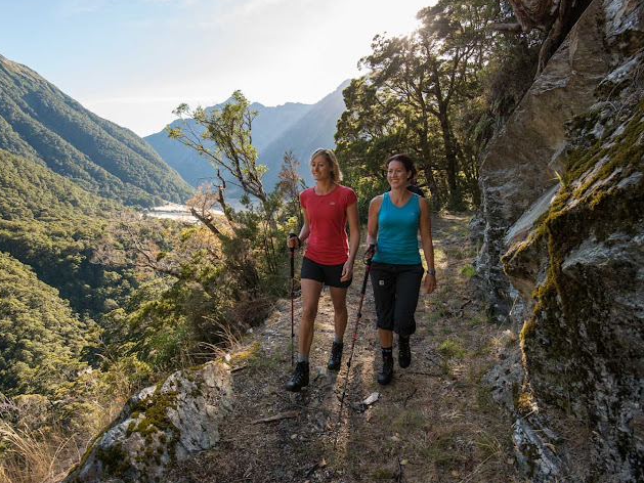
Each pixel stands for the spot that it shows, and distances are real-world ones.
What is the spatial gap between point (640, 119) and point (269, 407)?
378cm

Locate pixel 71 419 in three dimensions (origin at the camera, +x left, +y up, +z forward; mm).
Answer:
(3841, -2716, 5053)

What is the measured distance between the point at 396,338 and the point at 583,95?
13.0 ft

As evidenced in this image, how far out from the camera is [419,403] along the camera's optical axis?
3486mm

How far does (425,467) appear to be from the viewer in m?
2.72

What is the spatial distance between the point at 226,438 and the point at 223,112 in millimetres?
15789

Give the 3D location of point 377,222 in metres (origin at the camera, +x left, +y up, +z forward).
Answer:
(-0.60, 0.21, 3.82)

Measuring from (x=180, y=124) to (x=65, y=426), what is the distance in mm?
17315

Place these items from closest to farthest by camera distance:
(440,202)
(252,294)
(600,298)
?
(600,298) → (252,294) → (440,202)

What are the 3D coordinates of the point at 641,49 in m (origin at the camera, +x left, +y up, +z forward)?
(-2.51, 1.51, 2.83)

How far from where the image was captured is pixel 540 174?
4.69 m

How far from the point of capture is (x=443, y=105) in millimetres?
18896

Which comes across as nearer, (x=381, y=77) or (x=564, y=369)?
(x=564, y=369)

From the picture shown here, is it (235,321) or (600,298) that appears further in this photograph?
(235,321)

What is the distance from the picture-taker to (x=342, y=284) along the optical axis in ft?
11.9

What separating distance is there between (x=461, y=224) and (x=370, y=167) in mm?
6966

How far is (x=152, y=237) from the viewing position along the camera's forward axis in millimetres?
54309

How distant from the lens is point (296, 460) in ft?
9.65

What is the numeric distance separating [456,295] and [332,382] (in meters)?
3.52

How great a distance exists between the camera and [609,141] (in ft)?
7.69

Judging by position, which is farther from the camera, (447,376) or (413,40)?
(413,40)

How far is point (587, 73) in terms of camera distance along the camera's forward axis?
4.23m

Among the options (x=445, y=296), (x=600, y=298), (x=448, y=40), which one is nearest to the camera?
(x=600, y=298)
